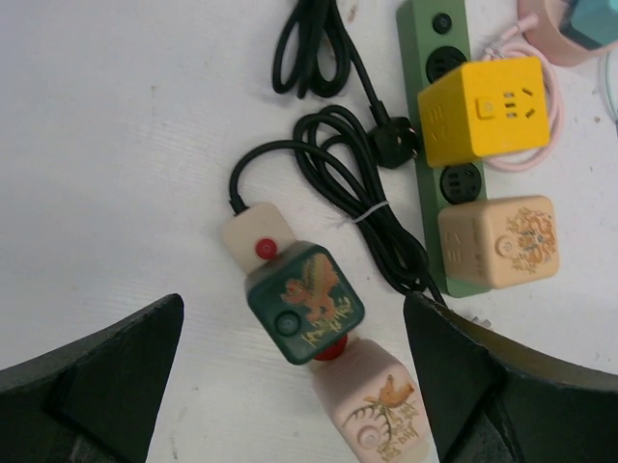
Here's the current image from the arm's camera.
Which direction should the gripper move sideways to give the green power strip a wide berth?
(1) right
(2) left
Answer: (2)
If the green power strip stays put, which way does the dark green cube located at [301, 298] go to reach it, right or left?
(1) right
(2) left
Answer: (1)
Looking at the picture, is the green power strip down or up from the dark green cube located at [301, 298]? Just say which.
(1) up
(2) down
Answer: (1)
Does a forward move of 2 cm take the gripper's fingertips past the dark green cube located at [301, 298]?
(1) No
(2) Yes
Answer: (1)
